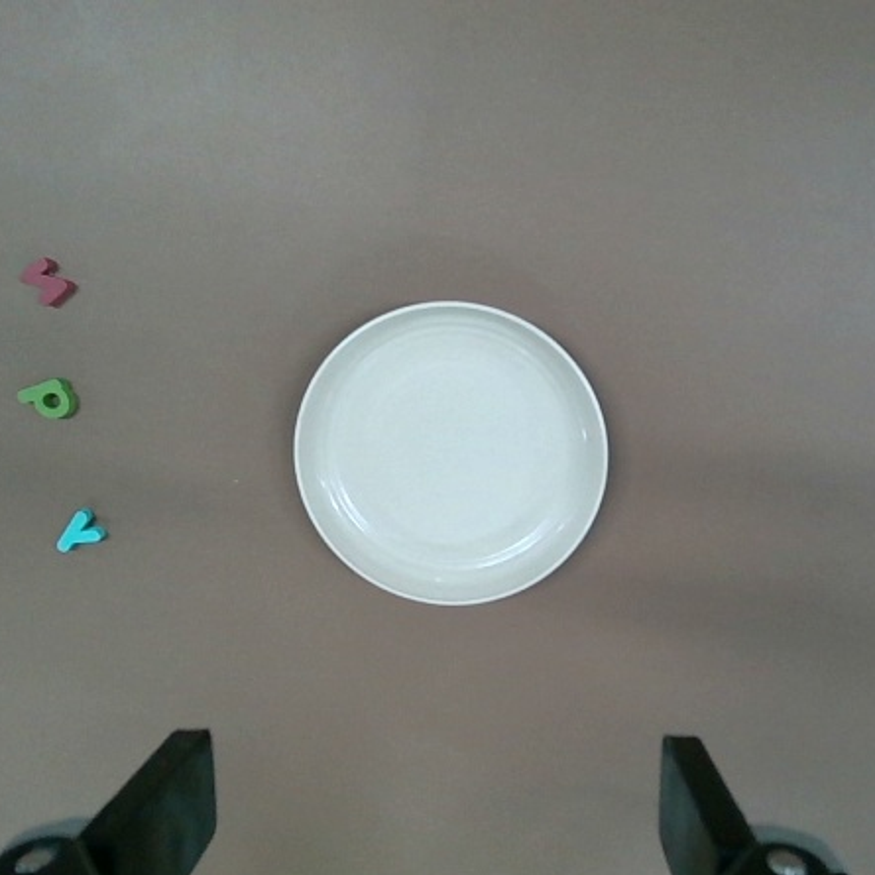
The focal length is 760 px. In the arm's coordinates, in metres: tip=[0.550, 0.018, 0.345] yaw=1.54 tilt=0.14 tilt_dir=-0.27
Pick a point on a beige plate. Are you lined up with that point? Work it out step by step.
Beige plate: pixel (453, 449)
Where the gripper would land: (489, 433)
Error right in the image ≈ -0.025 m
Error up in the image ≈ -0.011 m
Image right, in the arm's axes = (cos(yaw), sin(yaw)) = (cos(1.54), sin(1.54)) = (0.031, 1.000)
Image up, in the arm's axes = (-sin(yaw), cos(yaw)) = (-1.000, 0.031)
Move = error right × image right + error up × image up = -0.025 × (0.031, 1.000) + (-0.011) × (-1.000, 0.031) = (0.010, -0.025) m
Target = tip + move = (0.550, 0.018) + (0.010, -0.025) = (0.560, -0.007) m
Length of the move = √(0.010² + (-0.025)²) = 0.027 m
Lined up (within 0.02 m)? 0.027 ≥ 0.02, so no
